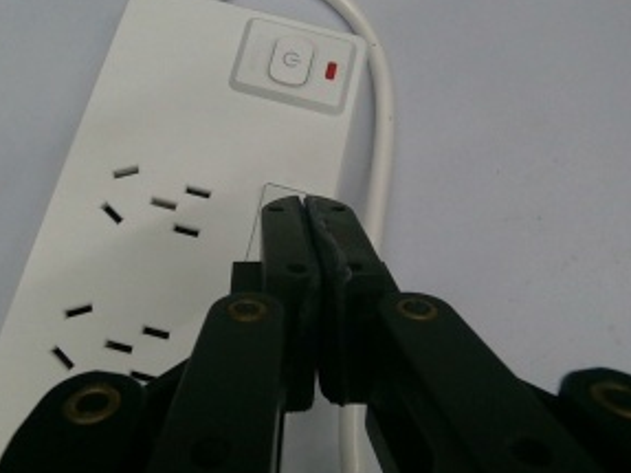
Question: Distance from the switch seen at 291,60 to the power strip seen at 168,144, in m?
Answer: 0.049 m

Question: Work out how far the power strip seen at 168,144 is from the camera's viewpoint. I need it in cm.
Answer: 14.6 cm

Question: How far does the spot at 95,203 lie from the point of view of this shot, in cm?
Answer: 13.8 cm

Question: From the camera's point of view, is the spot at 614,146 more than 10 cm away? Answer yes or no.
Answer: Yes

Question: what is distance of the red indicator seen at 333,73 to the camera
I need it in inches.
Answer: 6.2 in

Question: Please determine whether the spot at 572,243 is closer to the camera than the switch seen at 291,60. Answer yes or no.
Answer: No

